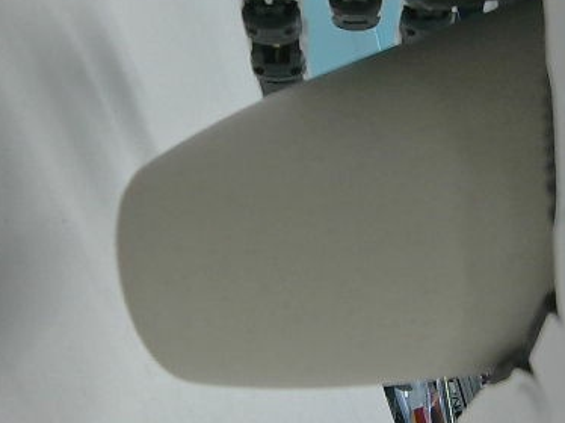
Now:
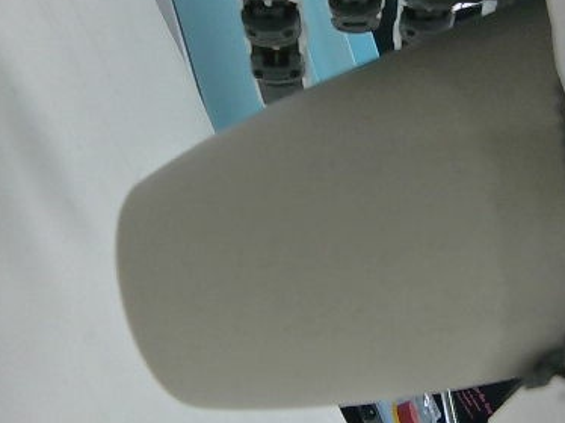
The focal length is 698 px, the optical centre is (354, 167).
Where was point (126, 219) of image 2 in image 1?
moved
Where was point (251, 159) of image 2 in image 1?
moved
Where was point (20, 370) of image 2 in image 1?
out of view
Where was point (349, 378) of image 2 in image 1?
moved
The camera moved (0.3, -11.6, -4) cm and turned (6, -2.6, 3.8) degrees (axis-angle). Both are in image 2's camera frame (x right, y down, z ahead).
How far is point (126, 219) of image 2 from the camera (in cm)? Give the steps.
Same point in image 1: it moved, so can't triangulate
Estimated depth ~ 13.6 cm
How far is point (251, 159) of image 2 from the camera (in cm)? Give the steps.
Same point in image 1: it moved, so can't triangulate
Estimated depth ~ 12.3 cm
